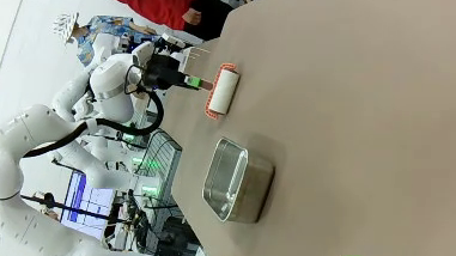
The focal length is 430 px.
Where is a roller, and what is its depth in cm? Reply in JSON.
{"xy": [226, 78], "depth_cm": 100.4}
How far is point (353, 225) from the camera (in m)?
0.476
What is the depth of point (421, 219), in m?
0.381
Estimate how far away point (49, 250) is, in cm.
106.9
